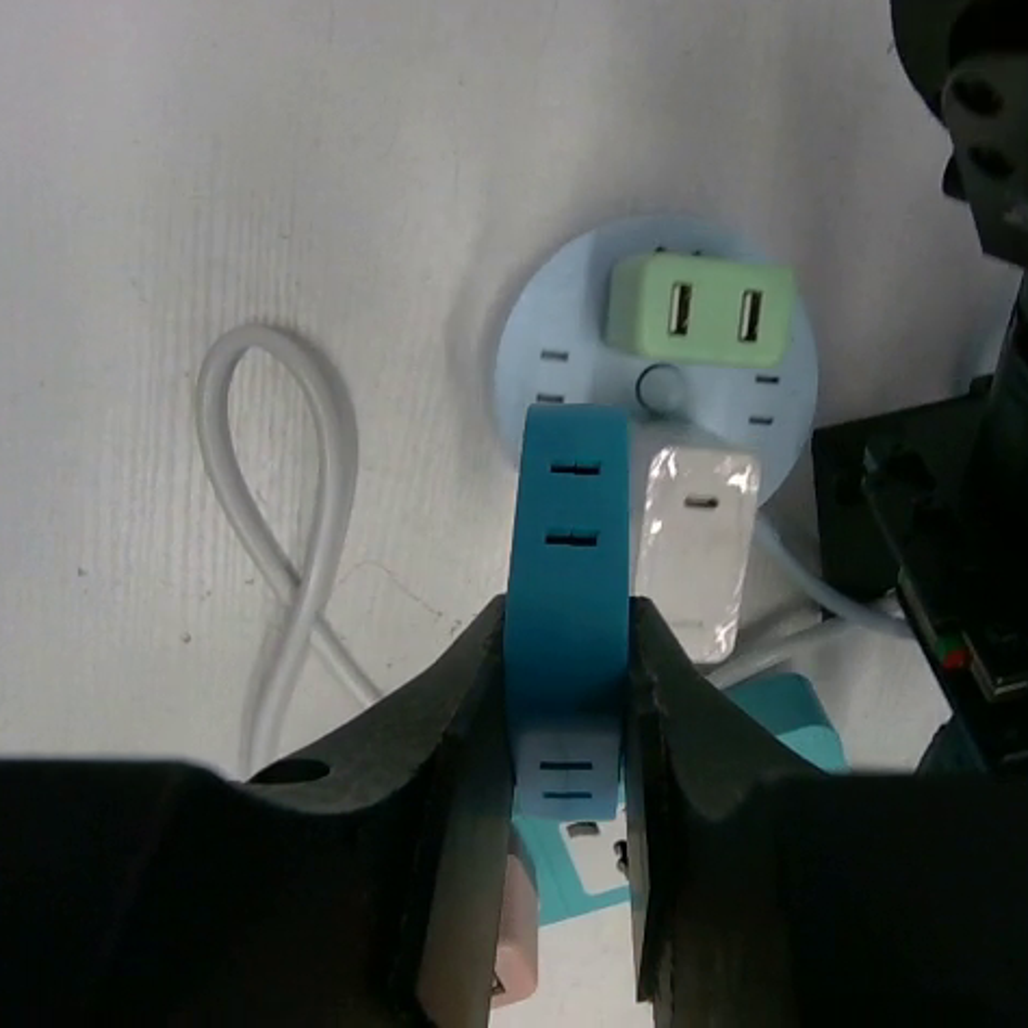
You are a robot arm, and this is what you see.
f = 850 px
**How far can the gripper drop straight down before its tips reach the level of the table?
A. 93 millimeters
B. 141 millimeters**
B. 141 millimeters

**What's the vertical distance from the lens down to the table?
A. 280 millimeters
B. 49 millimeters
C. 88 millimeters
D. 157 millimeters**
A. 280 millimeters

